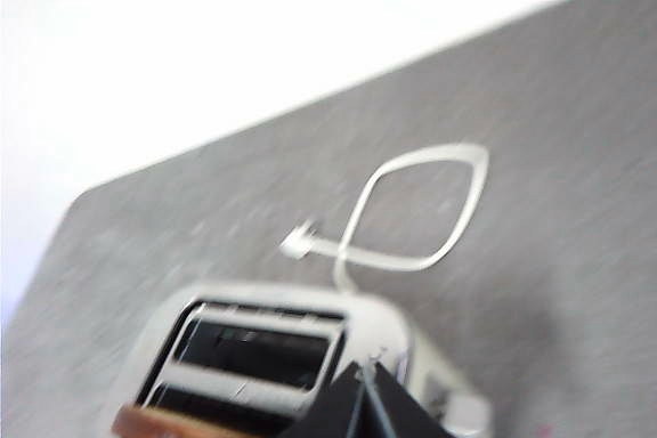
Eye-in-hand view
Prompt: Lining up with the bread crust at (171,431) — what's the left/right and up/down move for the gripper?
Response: 0.121 metres left; 0.129 metres down

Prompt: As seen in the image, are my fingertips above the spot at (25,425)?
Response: yes

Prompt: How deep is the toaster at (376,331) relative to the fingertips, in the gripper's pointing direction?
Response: about 0.160 metres

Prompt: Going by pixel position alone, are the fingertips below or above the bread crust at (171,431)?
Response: above

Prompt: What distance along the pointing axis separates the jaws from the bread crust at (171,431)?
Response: about 0.139 metres

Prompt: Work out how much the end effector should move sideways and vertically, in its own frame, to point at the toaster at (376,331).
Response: 0.002 metres right; 0.073 metres down

